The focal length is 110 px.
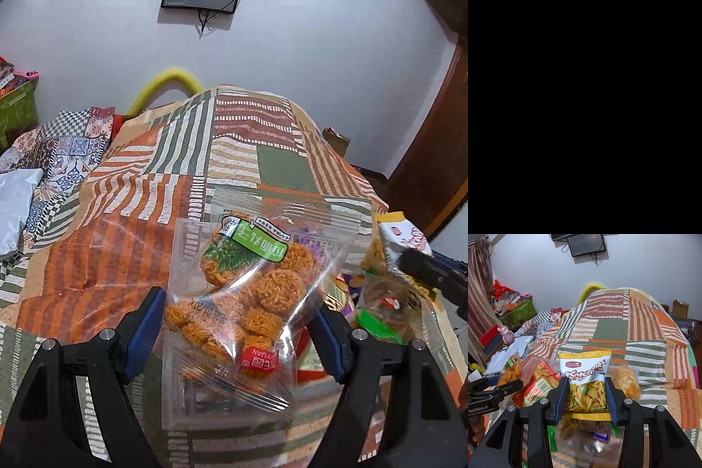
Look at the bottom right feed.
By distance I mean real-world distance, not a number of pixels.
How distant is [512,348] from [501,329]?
0.29m

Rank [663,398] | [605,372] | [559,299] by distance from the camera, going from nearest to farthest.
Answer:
[605,372] → [663,398] → [559,299]

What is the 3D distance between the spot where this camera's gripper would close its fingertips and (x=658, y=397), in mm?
171

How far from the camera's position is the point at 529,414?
0.207ft

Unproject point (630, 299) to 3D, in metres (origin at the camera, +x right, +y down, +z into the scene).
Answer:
(0.210, -0.238, 0.441)

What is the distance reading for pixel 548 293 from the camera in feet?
4.67

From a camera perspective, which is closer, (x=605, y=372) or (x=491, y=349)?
(x=605, y=372)

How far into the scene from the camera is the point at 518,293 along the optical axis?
1.45 m

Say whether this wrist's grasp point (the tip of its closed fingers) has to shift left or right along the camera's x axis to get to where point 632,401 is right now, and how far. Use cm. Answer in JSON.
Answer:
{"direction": "right", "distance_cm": 3.5}

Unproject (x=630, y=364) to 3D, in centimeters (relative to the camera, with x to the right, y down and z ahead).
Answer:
(11.7, 3.3, 26.8)

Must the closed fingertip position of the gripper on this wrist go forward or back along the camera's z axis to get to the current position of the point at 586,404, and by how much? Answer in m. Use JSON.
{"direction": "back", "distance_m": 0.033}

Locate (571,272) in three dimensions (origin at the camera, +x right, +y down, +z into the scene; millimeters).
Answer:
(-169, -994, 1150)

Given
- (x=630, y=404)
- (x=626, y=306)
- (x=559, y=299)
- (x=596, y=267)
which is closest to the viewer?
(x=630, y=404)

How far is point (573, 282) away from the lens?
125.0cm

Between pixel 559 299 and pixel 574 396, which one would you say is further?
pixel 559 299

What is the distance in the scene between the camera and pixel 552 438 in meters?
0.10

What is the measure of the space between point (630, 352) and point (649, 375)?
8.0cm

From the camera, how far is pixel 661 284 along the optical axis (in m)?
0.95

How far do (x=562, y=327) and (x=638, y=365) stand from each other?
349mm

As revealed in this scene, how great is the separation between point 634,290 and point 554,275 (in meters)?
1.19

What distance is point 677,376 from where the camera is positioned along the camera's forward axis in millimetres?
224

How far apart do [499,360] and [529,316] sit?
1034mm

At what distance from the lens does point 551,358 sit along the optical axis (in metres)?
0.34

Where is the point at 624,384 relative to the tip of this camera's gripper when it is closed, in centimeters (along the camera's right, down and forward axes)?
(4.8, 0.2, 0.1)

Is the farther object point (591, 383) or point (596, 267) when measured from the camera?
point (596, 267)

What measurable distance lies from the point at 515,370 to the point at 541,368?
1.93 inches

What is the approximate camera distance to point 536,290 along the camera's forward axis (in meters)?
1.40
